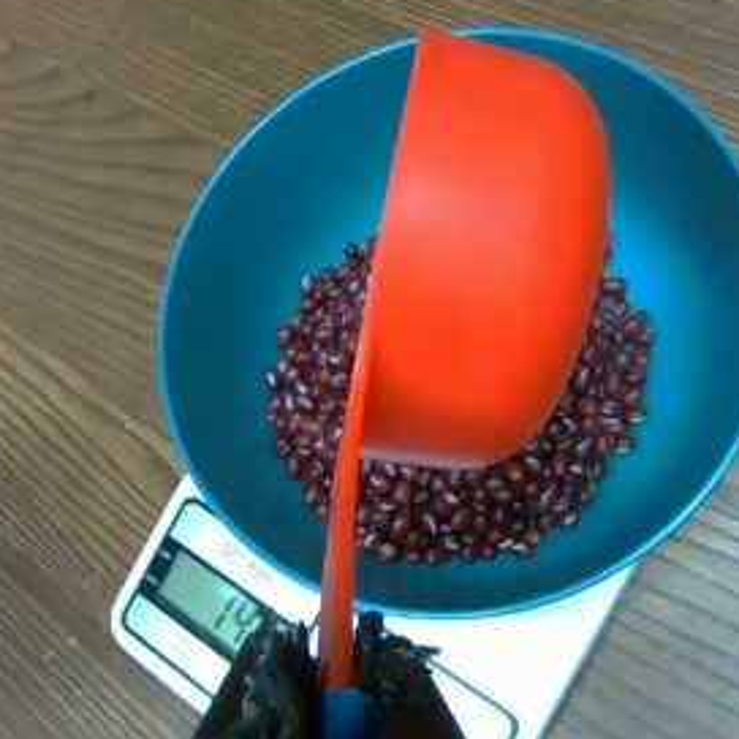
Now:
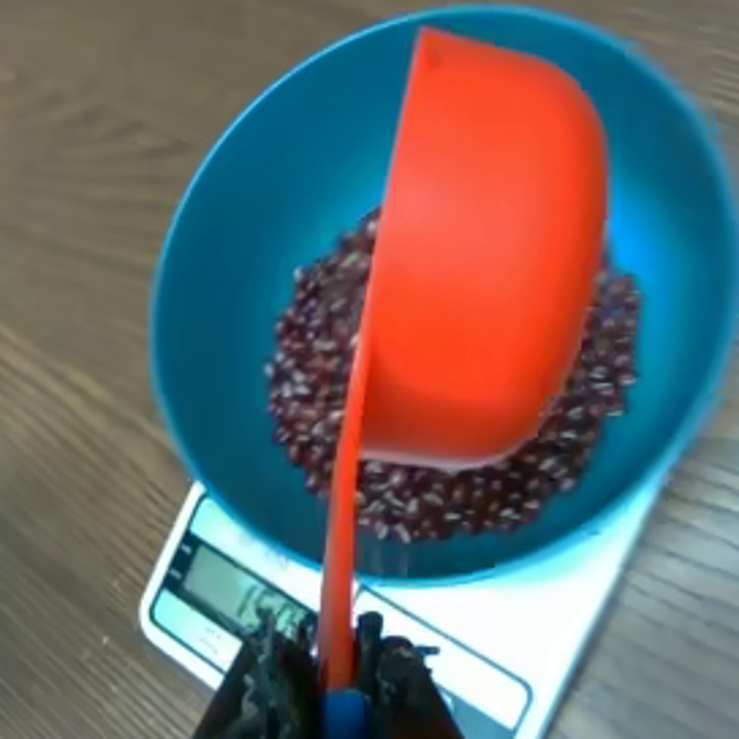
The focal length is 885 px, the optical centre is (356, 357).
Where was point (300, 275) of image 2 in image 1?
[308, 284]
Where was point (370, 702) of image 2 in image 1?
on the gripper
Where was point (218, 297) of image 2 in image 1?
[226, 300]
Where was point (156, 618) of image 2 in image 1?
[127, 623]
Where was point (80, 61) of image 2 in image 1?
[79, 39]
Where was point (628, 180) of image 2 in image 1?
[652, 217]
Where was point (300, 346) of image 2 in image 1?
[304, 357]
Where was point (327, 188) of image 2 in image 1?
[342, 197]
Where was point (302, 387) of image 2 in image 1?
[305, 399]
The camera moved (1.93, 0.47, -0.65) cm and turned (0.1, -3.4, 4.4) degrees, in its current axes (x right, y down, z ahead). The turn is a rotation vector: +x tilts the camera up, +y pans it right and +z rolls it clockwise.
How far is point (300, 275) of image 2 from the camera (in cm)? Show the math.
In image 1: (308, 284)
Lens distortion: small
With the camera's turn undone = (308, 284) rotated by (-0.1, 3.4, -4.4) degrees = (355, 288)
Shift in x = 355 - 300 = 55 px
Pixels from centre = 355 - 356 = -1 px
Depth = (focal length · move right - pixels from centre · move ahead) / shift = (885 · 1.93 - (-1) · (-0.65)) / 55 = (1708.05 - 0.65) / 55 = 1707.4 / 55 = 31.0 cm
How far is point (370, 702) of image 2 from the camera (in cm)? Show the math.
In image 1: it moves with the camera, so can't triangulate
Depth ≈ 7.8 cm
